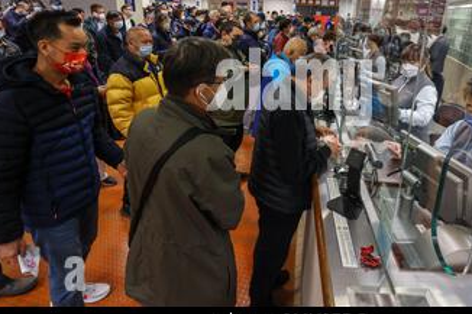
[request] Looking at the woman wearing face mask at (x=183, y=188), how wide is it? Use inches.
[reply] 17.8 in
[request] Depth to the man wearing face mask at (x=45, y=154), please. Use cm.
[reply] 199.2 cm
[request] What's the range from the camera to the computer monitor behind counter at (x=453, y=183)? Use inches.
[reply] 59.7 in
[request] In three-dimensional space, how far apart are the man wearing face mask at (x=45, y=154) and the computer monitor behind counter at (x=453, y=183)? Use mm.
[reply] 1915 mm
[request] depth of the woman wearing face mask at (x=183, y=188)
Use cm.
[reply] 154.8 cm
